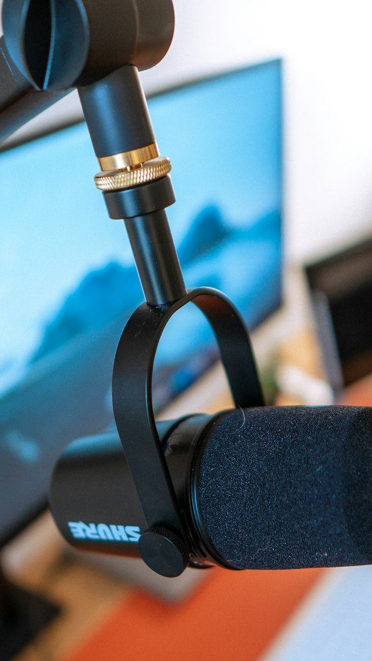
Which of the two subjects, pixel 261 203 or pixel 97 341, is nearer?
pixel 97 341

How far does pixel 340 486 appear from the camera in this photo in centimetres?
27

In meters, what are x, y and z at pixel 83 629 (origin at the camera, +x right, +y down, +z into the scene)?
(-0.13, 0.37, 0.92)

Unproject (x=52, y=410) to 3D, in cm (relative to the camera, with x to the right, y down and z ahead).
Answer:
(-15, 9, 82)

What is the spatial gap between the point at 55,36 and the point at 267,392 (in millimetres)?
803

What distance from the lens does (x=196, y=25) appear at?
3.57 ft

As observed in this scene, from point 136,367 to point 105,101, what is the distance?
0.09m

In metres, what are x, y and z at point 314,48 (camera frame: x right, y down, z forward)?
(0.24, -0.51, 1.39)

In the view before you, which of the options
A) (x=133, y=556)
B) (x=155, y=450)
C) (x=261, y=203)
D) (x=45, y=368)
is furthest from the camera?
(x=261, y=203)

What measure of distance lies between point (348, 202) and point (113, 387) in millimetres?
1462

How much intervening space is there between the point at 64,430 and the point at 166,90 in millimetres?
401

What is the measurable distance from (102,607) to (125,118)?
820 mm

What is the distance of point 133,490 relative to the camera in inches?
12.5

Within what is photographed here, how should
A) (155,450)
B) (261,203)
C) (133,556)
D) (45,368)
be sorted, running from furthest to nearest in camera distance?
(261,203), (45,368), (133,556), (155,450)

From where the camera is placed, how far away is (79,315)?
32.9 inches

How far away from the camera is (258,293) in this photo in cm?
119

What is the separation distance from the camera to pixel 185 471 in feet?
1.00

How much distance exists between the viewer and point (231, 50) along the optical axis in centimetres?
118

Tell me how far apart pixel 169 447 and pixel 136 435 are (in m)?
0.05

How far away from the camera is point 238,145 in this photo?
105 cm

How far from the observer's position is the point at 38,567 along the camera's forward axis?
1.04 m

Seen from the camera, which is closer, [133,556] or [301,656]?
[133,556]

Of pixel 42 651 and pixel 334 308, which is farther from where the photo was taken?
pixel 334 308
